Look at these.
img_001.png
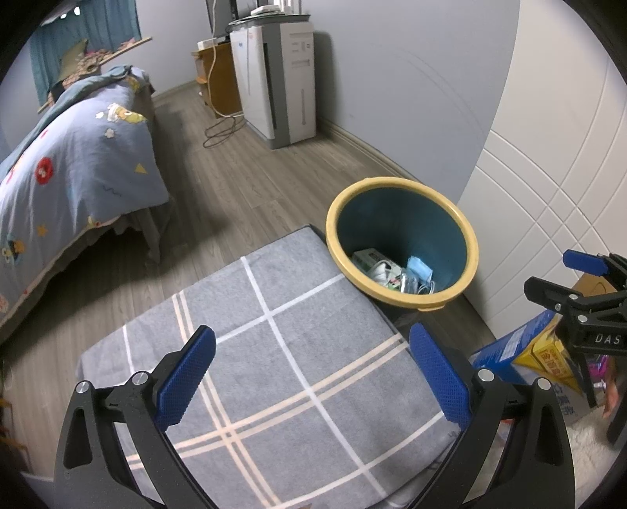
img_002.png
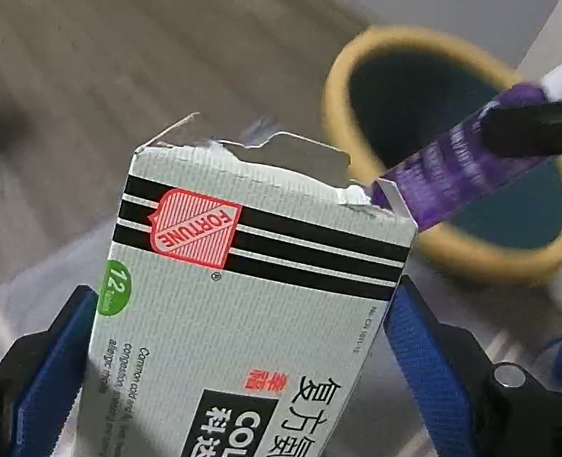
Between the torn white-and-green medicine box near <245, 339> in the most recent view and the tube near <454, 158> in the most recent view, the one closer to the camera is the torn white-and-green medicine box.
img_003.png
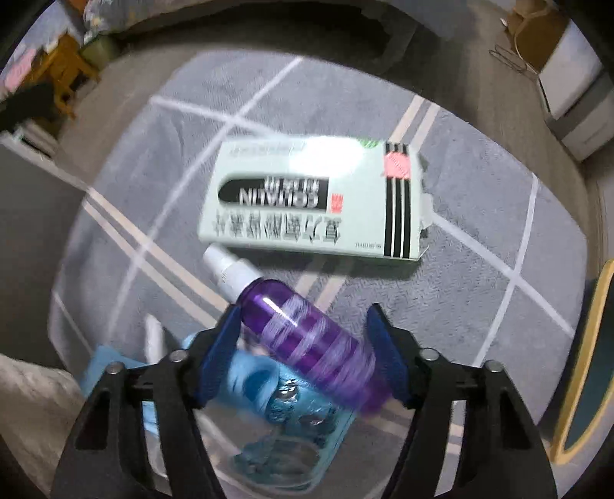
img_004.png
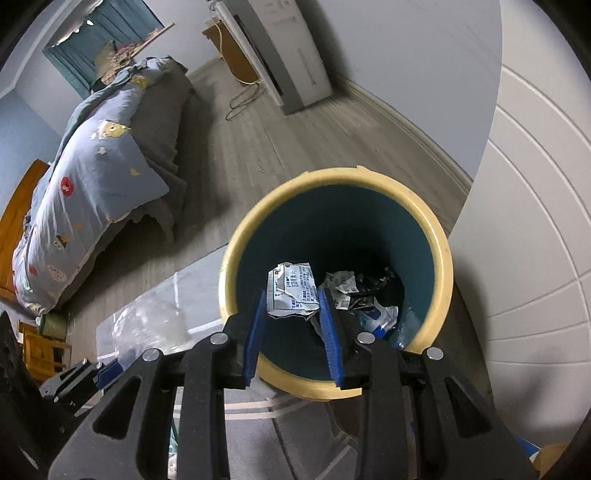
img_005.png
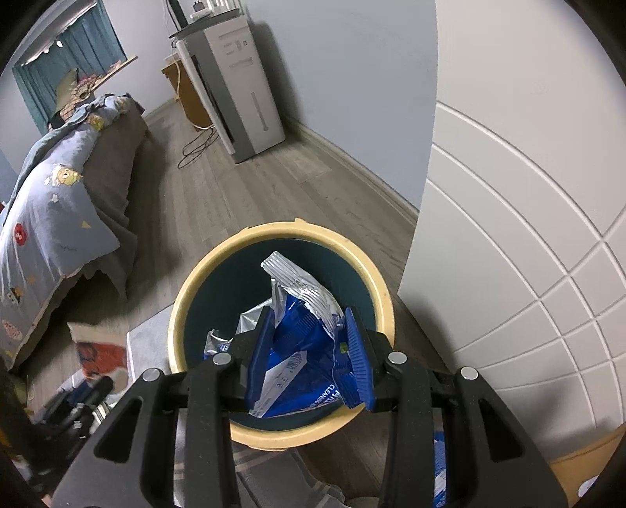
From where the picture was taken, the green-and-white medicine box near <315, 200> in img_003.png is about 4.9 in away.
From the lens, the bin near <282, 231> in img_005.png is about 11.6 in away.
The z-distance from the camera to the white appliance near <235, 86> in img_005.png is 25.3 in.
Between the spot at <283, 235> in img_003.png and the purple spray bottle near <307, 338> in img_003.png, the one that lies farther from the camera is the spot at <283, 235> in img_003.png.
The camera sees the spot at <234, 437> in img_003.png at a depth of 4.6 in.
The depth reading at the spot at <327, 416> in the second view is 4.0 in.
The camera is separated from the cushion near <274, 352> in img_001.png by 11.6 in.
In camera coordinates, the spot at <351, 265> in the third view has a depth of 5.3 in.
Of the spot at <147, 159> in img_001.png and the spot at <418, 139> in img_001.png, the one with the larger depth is the spot at <418, 139> in img_001.png.
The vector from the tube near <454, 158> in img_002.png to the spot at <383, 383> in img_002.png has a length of 5.8 in.
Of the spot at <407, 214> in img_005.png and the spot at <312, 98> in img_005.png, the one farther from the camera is the spot at <312, 98> in img_005.png.
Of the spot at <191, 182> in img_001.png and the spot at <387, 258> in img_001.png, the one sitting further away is the spot at <191, 182> in img_001.png.
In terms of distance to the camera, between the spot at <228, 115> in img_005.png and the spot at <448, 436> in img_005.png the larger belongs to the spot at <228, 115> in img_005.png.
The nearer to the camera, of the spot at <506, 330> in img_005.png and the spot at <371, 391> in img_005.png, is the spot at <371, 391> in img_005.png.
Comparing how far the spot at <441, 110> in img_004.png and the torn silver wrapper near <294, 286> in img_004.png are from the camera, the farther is the spot at <441, 110> in img_004.png.
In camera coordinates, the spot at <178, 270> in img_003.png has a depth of 5.6 in.
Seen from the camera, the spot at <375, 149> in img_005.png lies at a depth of 20.3 in.
